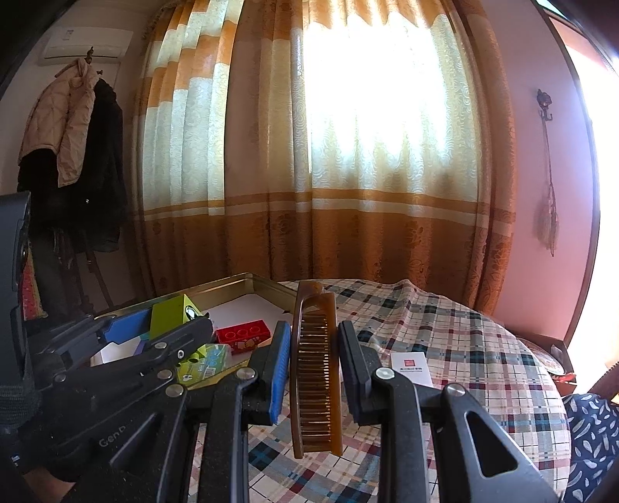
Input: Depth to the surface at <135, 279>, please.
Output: 139.9 centimetres from the camera.
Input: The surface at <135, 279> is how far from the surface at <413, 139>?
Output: Best guess: 185.4 centimetres.
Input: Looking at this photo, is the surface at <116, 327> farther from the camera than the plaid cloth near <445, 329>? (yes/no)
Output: No
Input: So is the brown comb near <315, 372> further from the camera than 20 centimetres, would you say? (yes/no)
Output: No
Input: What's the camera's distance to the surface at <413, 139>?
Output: About 54.5 centimetres.
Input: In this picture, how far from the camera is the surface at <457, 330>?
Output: Maybe 29.3 centimetres.
